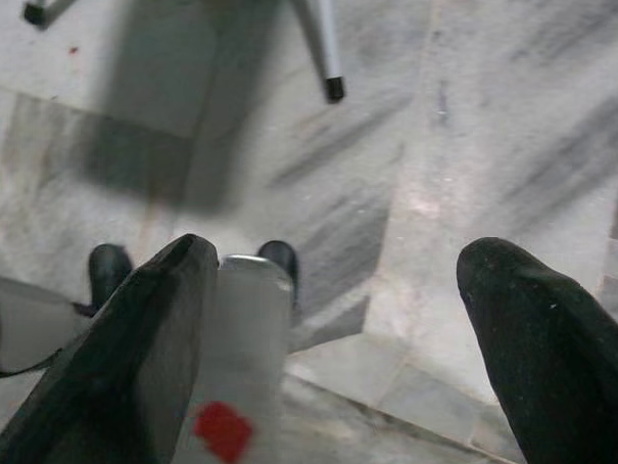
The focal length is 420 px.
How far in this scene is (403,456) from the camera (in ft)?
2.091

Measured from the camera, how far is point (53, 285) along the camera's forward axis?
65.0cm

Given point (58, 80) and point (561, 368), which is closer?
point (561, 368)

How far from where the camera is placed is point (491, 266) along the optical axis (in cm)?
8.6

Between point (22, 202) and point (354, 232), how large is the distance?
53.8 cm

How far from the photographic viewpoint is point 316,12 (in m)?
0.629

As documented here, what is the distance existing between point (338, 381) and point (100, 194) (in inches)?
18.86

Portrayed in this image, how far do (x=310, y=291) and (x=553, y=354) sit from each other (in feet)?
1.912

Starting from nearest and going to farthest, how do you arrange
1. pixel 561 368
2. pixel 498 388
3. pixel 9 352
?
pixel 561 368 < pixel 498 388 < pixel 9 352

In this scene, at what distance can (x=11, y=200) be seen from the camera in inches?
25.94

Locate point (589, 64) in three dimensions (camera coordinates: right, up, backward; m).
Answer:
(0.425, 0.253, -0.628)

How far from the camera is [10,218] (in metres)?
0.659

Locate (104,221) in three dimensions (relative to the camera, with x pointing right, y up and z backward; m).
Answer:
(-0.327, 0.017, -0.651)

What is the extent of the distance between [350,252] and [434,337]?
0.600 feet

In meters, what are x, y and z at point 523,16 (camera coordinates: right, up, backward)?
(0.326, 0.327, -0.628)

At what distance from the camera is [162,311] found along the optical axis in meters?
0.066

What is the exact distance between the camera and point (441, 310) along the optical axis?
0.636 metres

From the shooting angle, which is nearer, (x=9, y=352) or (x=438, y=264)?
(x=9, y=352)

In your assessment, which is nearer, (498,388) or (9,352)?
(498,388)

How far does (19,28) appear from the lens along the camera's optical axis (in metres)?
0.653

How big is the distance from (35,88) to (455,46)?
2.190 ft

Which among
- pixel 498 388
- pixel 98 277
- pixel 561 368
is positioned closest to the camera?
pixel 561 368
